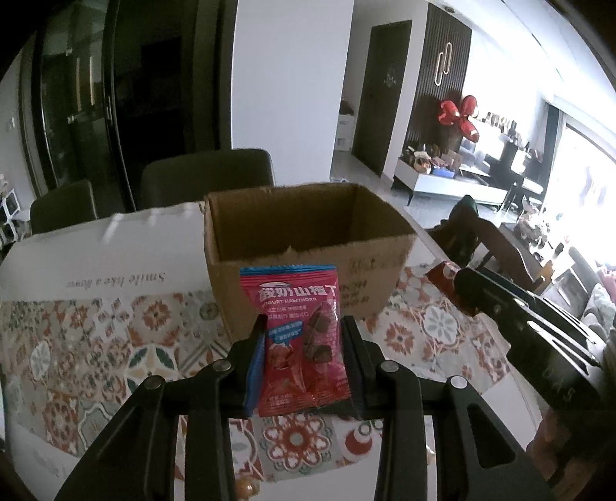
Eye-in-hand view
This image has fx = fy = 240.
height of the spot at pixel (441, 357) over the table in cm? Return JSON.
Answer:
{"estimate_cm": 0.0}
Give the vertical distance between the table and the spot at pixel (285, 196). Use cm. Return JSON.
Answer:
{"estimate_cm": 13.5}
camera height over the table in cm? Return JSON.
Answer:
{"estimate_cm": 29.5}
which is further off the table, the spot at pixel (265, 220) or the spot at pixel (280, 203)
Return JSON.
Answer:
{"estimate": "spot at pixel (280, 203)"}
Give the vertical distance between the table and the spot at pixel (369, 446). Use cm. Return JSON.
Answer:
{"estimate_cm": 0.0}
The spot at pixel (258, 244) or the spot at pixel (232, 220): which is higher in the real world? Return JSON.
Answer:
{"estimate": "spot at pixel (232, 220)"}
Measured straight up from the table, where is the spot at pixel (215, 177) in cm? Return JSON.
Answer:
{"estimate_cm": 4.6}
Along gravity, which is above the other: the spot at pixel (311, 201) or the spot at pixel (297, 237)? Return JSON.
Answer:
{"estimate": "spot at pixel (311, 201)"}
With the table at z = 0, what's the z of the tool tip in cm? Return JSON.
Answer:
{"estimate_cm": 18.0}
